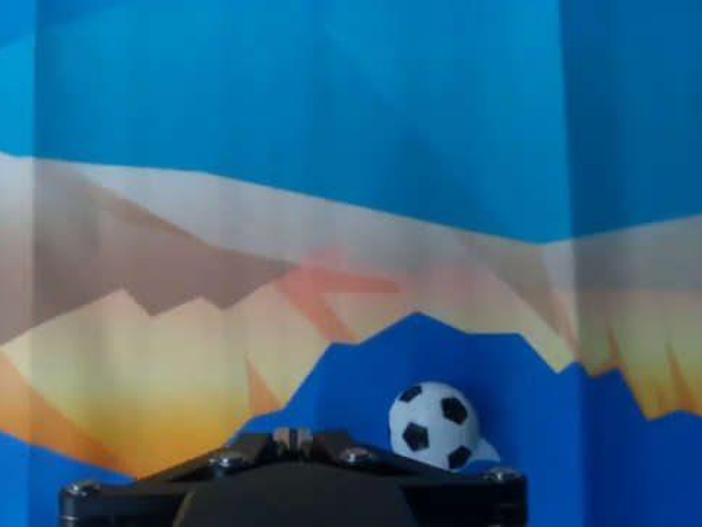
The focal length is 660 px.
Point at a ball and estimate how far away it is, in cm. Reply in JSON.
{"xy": [433, 425], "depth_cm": 24.7}
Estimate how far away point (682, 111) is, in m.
0.282
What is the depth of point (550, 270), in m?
0.280
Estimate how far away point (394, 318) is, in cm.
28.2
